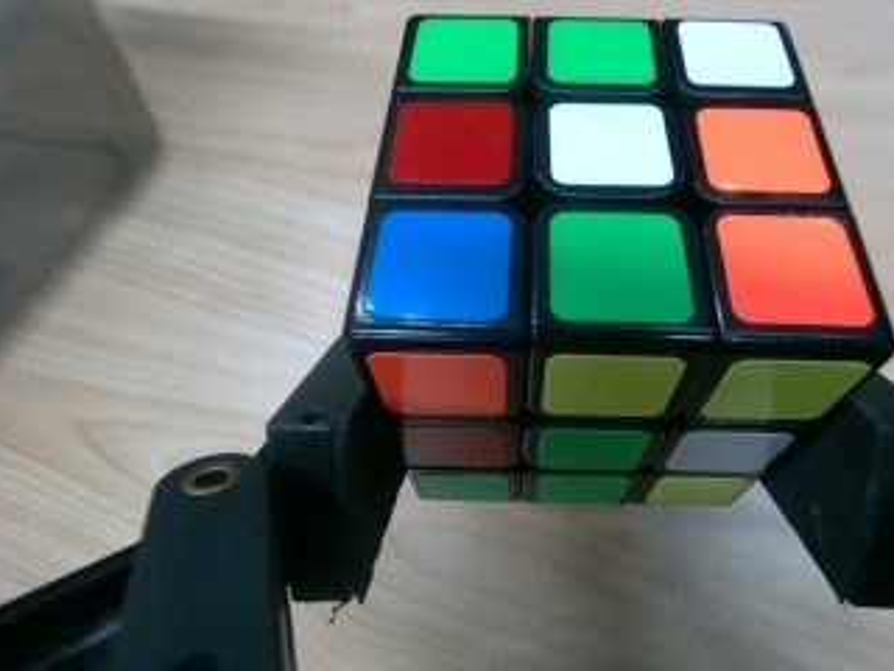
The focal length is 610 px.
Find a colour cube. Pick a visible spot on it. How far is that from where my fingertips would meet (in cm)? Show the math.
Where the fingertips would meet: pixel (566, 382), depth ≈ 11.2 cm
Colour cube: pixel (616, 314), depth ≈ 6.0 cm
Forward = object depth − fingertip depth = 6.0 − 11.2 = -5.2 cm
Right of the fingertips ≈ 0.1 cm
Down from the fingertips ≈ -1.0 cm
Distance = √(forward² + right² + down²) = √((-5.2)² + 0.1² + (-1.0)²) = 5.3 cm
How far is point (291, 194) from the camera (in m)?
0.219
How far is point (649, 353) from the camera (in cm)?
6.0
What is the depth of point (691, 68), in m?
0.074
